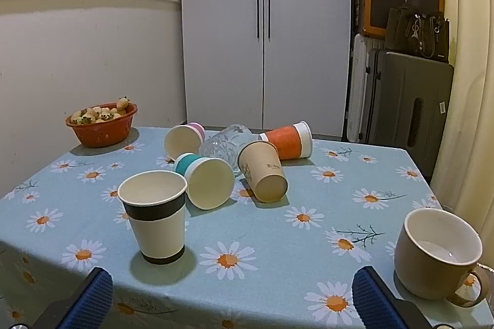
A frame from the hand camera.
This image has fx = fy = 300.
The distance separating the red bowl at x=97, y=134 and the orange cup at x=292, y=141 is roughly 43 centimetres.
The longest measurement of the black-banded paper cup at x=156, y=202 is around 11 centimetres.
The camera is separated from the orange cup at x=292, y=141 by 54 centimetres.
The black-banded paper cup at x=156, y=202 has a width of 6 centimetres.
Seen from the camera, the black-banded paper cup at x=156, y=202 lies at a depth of 29 centimetres.
